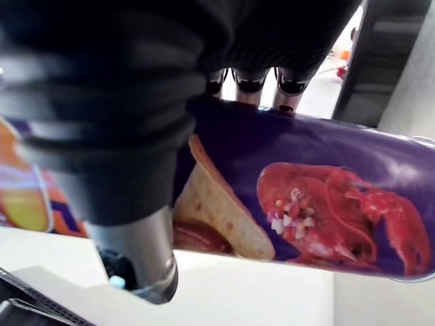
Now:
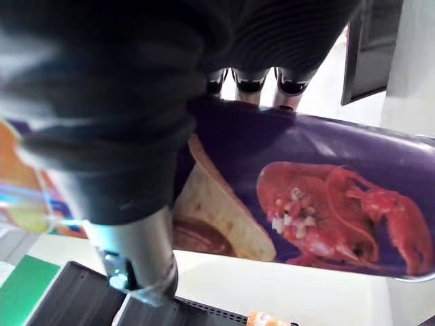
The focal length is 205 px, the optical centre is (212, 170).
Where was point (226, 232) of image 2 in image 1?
moved
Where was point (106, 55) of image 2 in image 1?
on the gripper
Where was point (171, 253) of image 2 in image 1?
on the gripper
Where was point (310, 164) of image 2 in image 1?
moved
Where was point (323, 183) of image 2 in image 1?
moved
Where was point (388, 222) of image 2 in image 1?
moved
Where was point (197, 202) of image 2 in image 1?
moved
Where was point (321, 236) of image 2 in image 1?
moved
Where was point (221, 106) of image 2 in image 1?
on the gripper
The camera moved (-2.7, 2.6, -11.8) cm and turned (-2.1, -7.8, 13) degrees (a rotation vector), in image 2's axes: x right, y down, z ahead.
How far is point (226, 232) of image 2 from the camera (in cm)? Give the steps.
Same point in image 1: it moved, so can't triangulate
Depth by eye ≈ 8.9 cm
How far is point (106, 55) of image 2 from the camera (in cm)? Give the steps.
Same point in image 1: it moves with the camera, so can't triangulate
Depth by eye ≈ 3.8 cm
